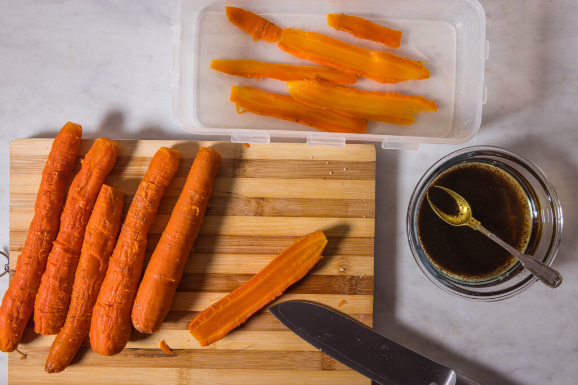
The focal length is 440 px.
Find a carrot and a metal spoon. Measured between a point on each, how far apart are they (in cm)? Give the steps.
Carrot: at (128, 258), depth: about 34.8 cm
Metal spoon: at (476, 225), depth: about 34.8 cm
Gap across the image: about 27.8 cm
Depth gap = 34.8 - 34.8 = 0.0 cm
Total distance = sqrt(gap across the image^2 + depth gap^2) = sqrt(27.8^2 + 0.0^2) = 27.8 cm
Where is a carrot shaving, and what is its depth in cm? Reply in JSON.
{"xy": [360, 101], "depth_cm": 36.7}
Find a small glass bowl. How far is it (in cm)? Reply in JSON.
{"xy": [536, 199], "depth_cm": 36.6}
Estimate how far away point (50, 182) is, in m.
0.357
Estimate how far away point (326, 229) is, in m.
0.371
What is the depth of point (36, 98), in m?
0.397
